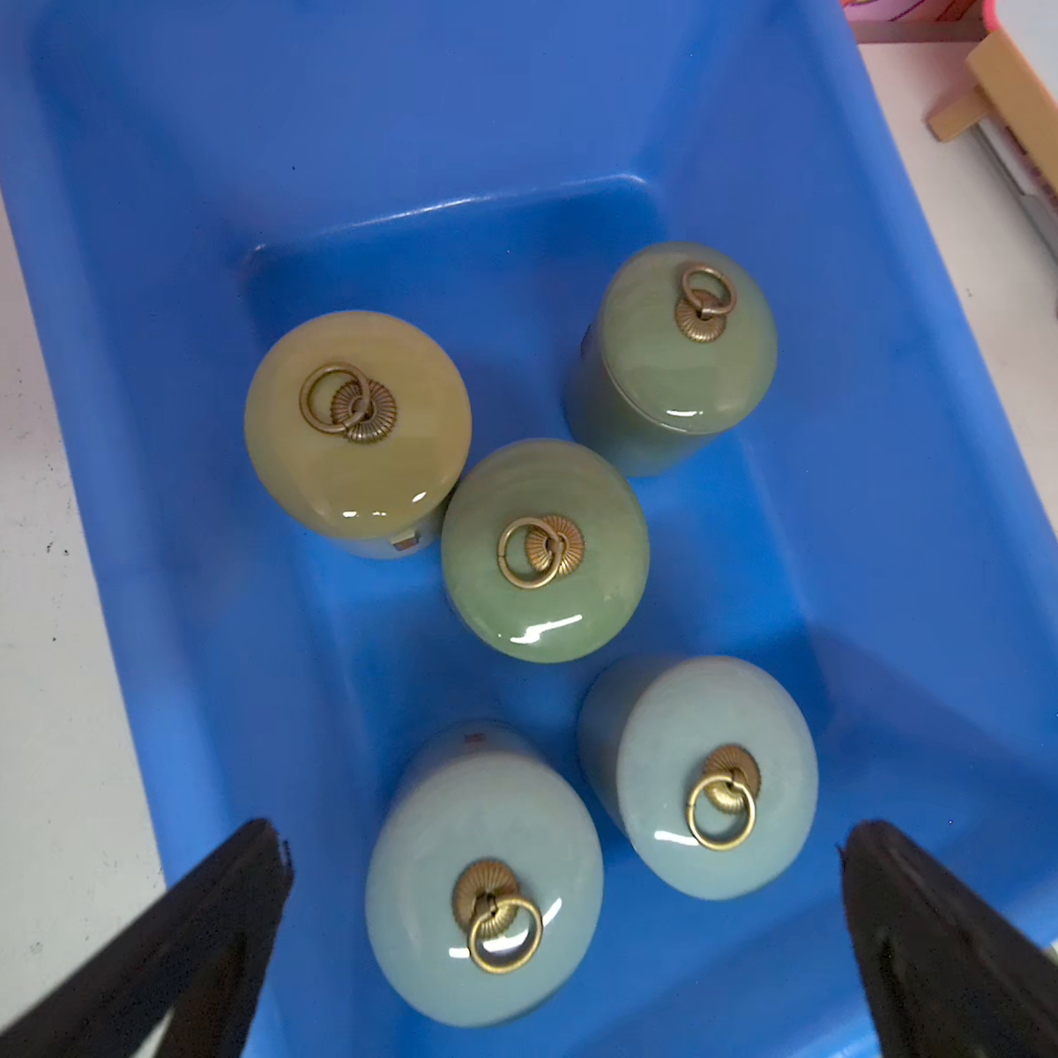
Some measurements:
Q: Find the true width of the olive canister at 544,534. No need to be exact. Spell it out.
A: eight centimetres
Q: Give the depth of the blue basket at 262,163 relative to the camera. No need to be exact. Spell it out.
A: twenty-seven centimetres
